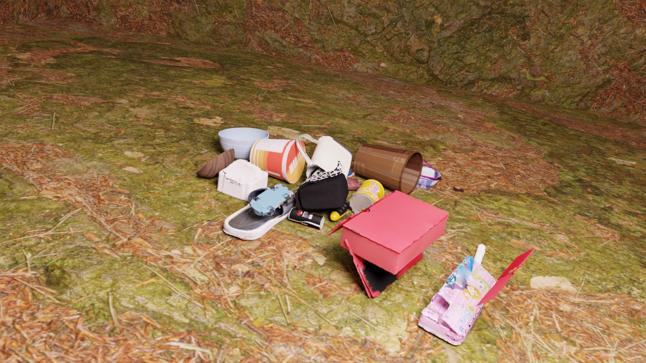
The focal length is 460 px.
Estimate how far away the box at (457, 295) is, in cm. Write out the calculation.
Endpoints: (479, 264), (437, 336)
Real span ≈ 16.1 cm
Span in the image = √((479 - 437)² + (336 - 264)²) = 83 px
Distance = focal length · real span / span in the image = 460 · 16.1 / 83 = 89.2 cm
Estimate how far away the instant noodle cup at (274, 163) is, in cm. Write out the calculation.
Endpoints: (249, 160), (305, 160)
Real span ≈ 15.8 cm
Span in the image = 305 - 249 = 56 px
Distance = focal length · real span / span in the image = 460 · 15.8 / 56 = 129.8 cm
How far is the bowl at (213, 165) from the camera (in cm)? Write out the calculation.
Endpoints: (200, 177), (233, 149)
Real span ≈ 11.5 cm
Span in the image = √((233 - 200)² + (177 - 149)²) = 43 px
Distance = focal length · real span / span in the image = 460 · 11.5 / 43 = 123.0 cm
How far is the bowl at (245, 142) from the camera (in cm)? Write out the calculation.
Endpoints: (218, 134), (269, 134)
Real span ≈ 15.3 cm
Span in the image = 269 - 218 = 51 px
Distance = focal length · real span / span in the image = 460 · 15.3 / 51 = 138.0 cm
